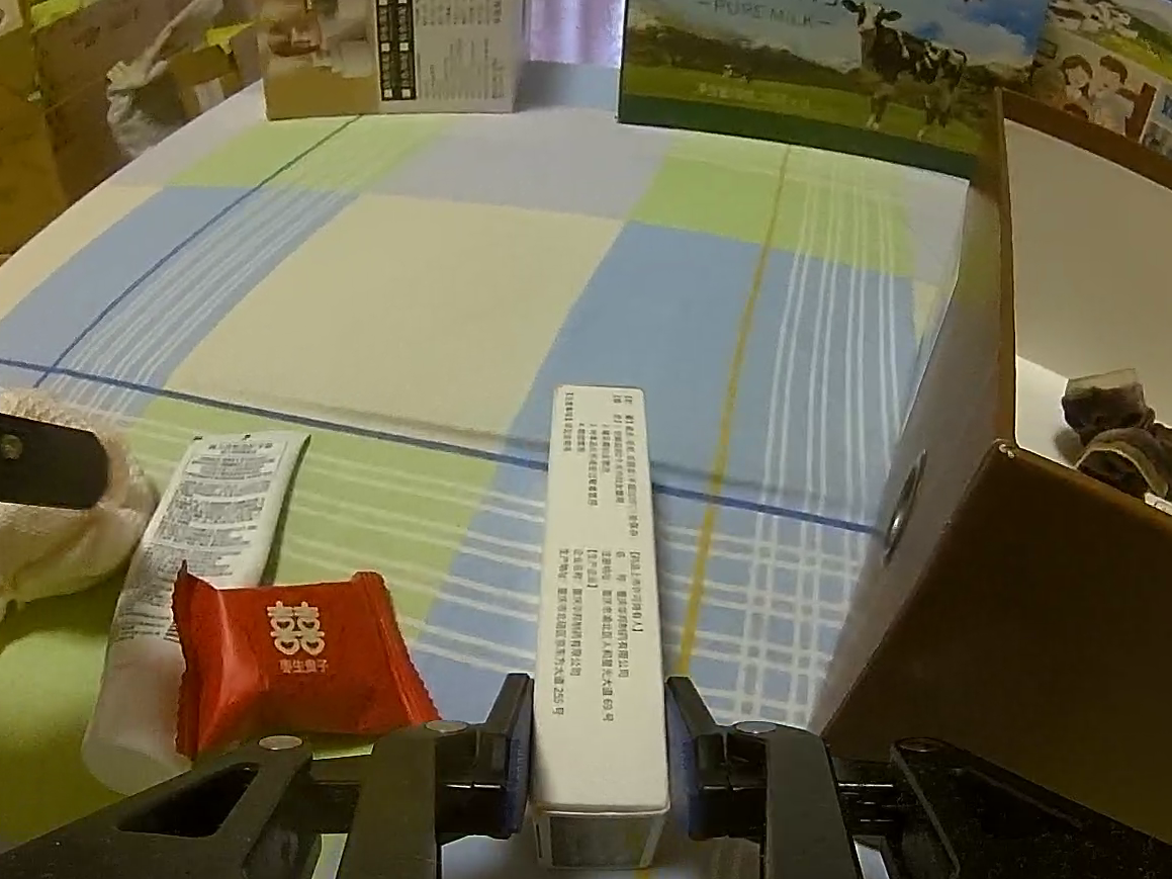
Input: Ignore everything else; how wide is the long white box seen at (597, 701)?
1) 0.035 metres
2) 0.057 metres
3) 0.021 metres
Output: 3
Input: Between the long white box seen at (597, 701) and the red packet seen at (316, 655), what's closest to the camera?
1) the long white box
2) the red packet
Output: 1
